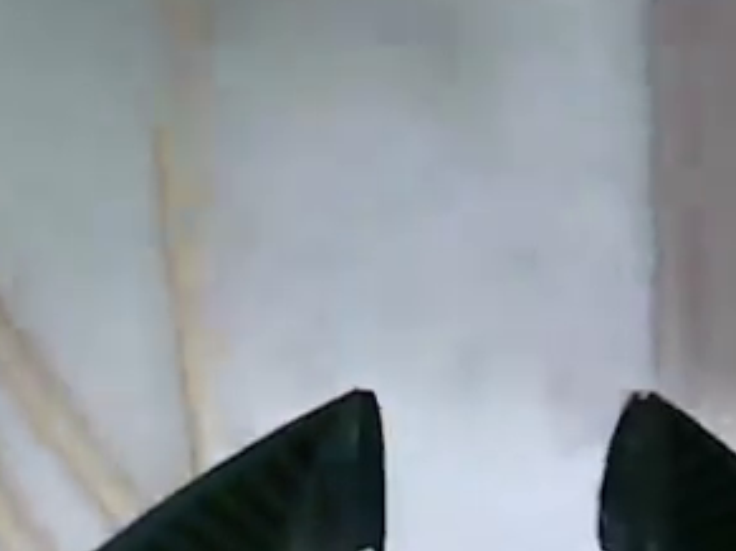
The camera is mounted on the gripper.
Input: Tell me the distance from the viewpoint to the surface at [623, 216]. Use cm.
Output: 22.8 cm
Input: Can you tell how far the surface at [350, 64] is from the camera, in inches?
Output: 8.6 in
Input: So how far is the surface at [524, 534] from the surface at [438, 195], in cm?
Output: 7.1 cm
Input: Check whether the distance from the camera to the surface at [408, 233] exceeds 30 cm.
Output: no
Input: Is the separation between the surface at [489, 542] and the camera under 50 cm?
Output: yes
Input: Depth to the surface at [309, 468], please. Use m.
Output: 0.123 m
